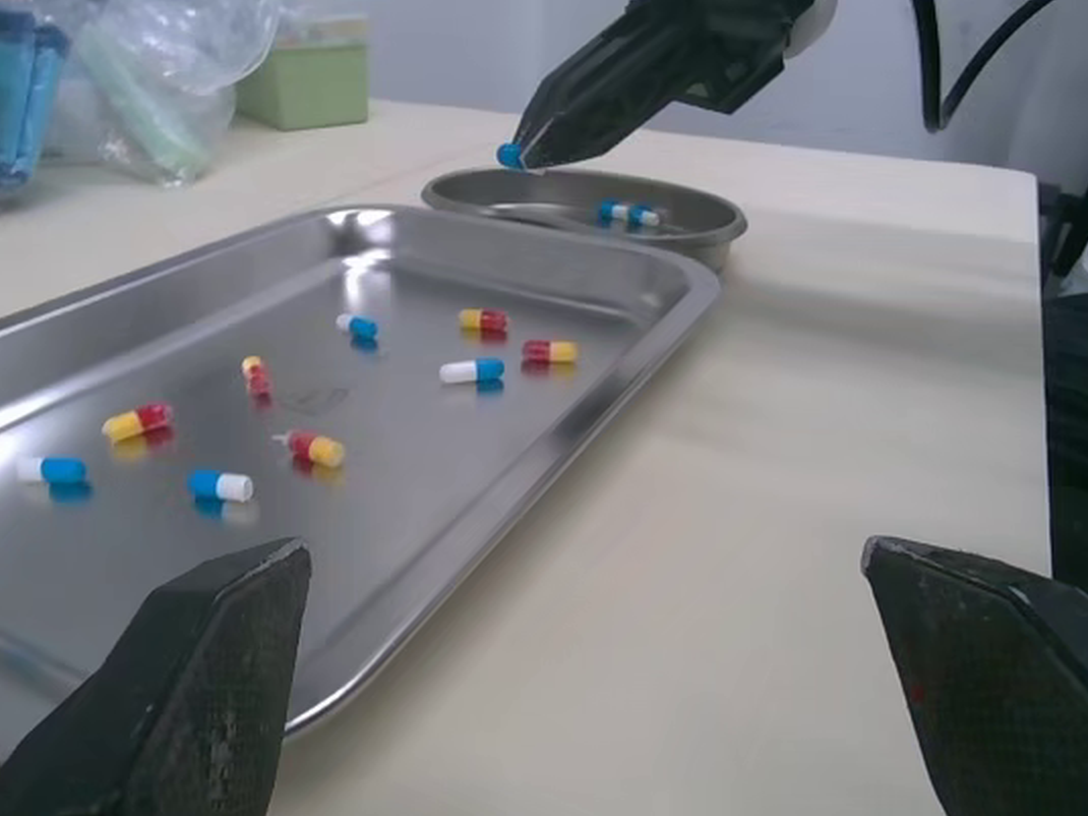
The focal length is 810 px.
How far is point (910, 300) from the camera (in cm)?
37.2
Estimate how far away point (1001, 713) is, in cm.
7.4
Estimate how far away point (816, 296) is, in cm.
37.3
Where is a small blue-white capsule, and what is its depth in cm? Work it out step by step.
Location: (35, 471)
Opposite edges: (17, 472), (86, 472)
Span in pixels = 86 - 17 = 69 px
True span ≈ 2.0 cm
Distance from the camera = focal length · true span / span in pixels = 810 · 2.0 / 69 = 23.5 cm
